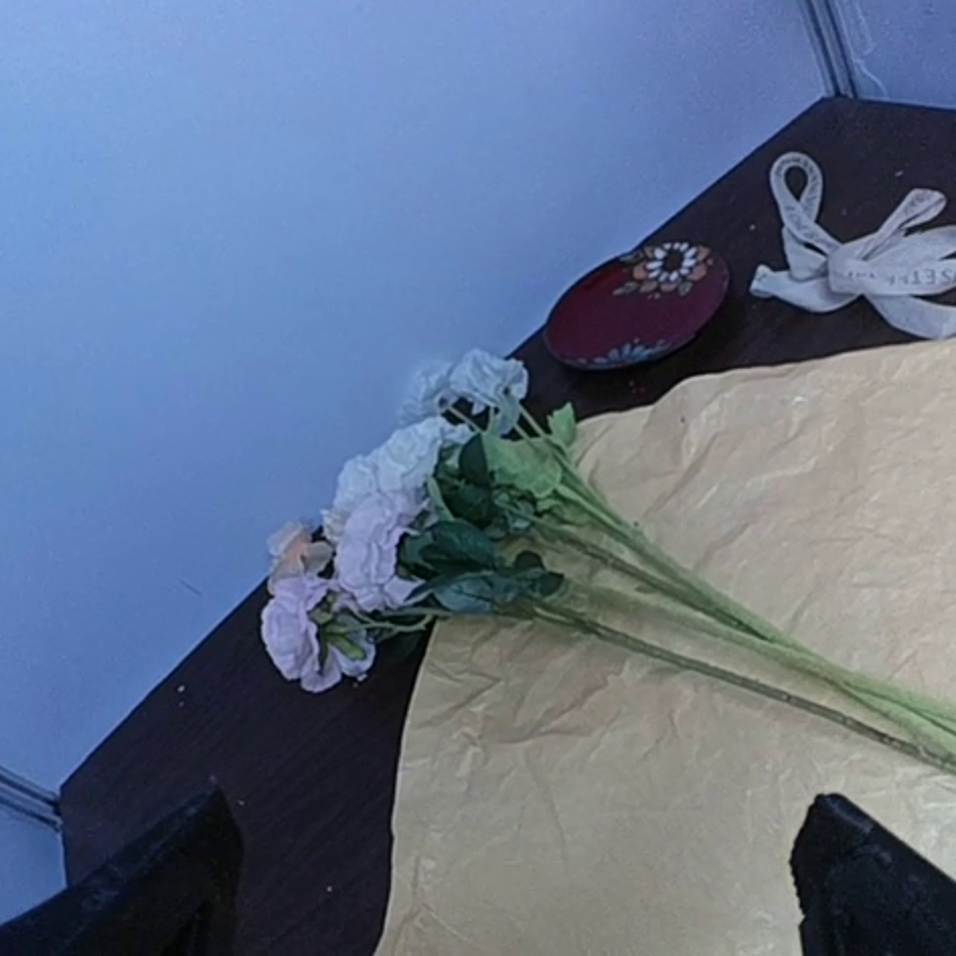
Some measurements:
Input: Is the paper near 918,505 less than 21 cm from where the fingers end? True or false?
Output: False.
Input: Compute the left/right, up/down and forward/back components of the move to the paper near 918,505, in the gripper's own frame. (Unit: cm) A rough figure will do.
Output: It's 21 cm right, 5 cm down and 22 cm forward in the gripper's frame.
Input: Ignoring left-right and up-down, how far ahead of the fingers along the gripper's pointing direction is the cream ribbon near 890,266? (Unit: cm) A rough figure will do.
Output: The cream ribbon near 890,266 is 35 cm ahead.
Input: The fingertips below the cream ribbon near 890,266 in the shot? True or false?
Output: True.
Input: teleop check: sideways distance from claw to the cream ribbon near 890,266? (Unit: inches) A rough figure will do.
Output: Looks like 10 in right.
